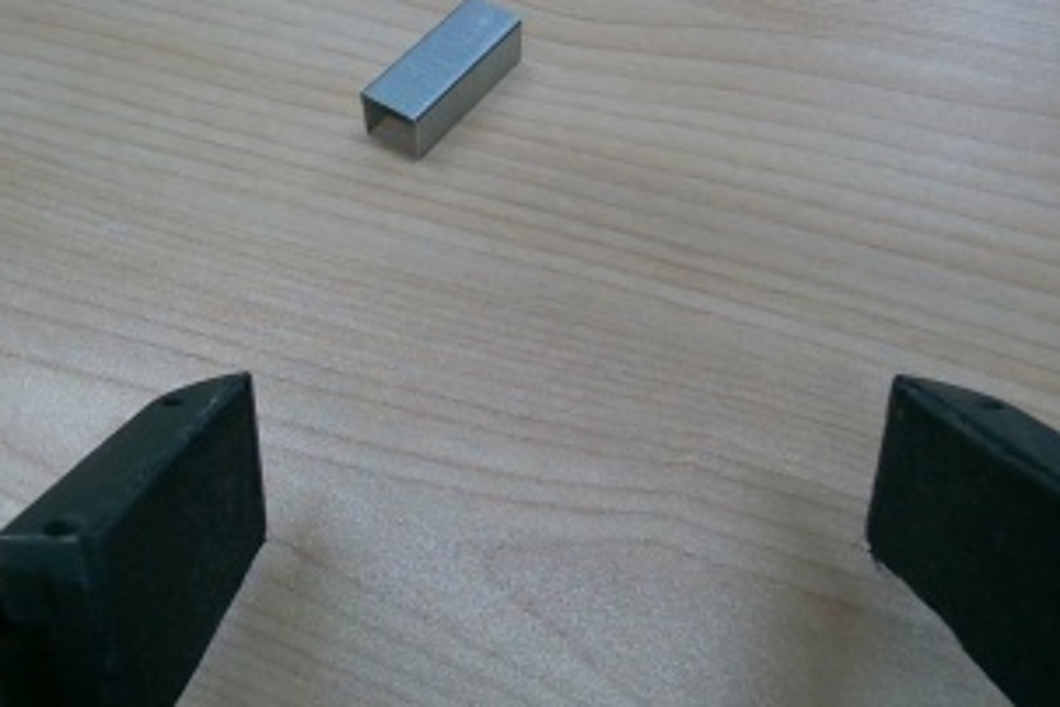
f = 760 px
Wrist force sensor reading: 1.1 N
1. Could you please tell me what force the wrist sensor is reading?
1.1 N
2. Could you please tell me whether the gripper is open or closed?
The gripper is open, with its two fingers spread apart.
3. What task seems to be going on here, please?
The robot seems to be getting ready to pick up the small metal piece from the table.
4. Could you estimate how far the staple strip @ (442, 78) is from the camera? [centimetres] Round it.
About 14 cm.
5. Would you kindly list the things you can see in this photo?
Metal staple strip, two black gripper fingers, wooden surface
6. Can you estimate how long the staple strip @ (442, 78) is? [centimetres] Round it.
About 4 cm, I think.
